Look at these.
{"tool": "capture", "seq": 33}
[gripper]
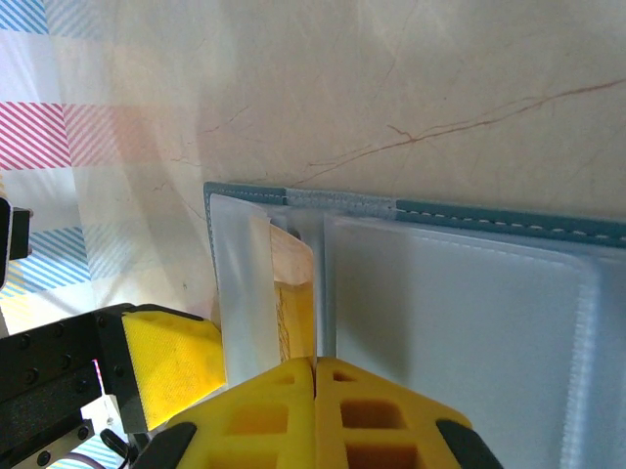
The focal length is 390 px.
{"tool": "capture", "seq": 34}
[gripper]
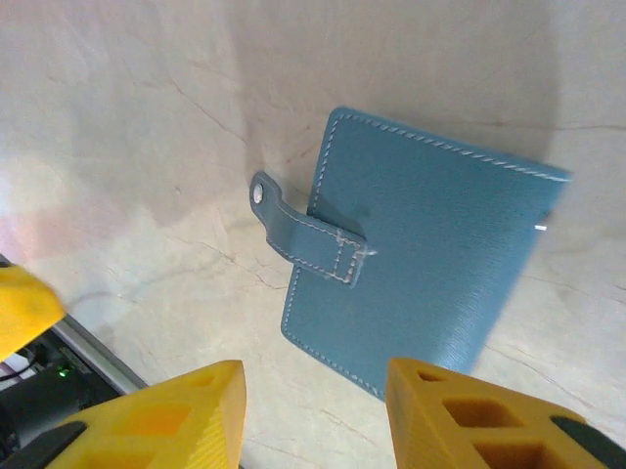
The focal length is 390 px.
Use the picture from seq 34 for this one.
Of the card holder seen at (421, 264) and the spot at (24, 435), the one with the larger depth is the spot at (24, 435).
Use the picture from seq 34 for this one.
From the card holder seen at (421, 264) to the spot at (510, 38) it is 78 millimeters.
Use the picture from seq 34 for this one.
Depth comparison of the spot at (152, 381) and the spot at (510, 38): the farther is the spot at (152, 381).
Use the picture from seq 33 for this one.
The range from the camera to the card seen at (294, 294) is 107 millimeters.
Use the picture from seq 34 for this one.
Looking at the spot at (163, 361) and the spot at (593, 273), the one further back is the spot at (163, 361).
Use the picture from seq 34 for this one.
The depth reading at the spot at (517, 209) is 115 millimeters.
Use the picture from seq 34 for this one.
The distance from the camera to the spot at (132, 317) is 297 millimeters.
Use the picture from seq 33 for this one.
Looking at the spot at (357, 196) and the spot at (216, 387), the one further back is the spot at (216, 387).
